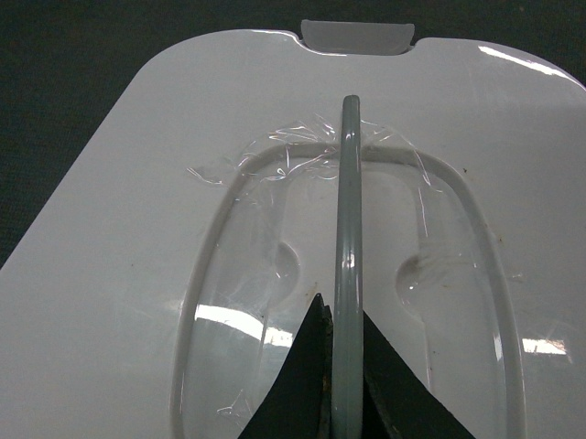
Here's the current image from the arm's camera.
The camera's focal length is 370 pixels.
**camera to point <146, 101> longer than camera to point <317, 268>? (Y/N)**
Y.

**Need to know if point <533, 337> is further from the camera than point <242, 164>. (Y/N)**
N.

**How far from the camera would you say point <106, 246> is? Round it.**
Roughly 5 inches.

**How far off is point <429, 272> from whoever took this picture? Round it.**
Roughly 5 inches.

**How far from point <146, 101> is point <533, 337>? Round it.**
Roughly 7 inches.

**depth of point <379, 314>
Round it.**
Roughly 4 inches.

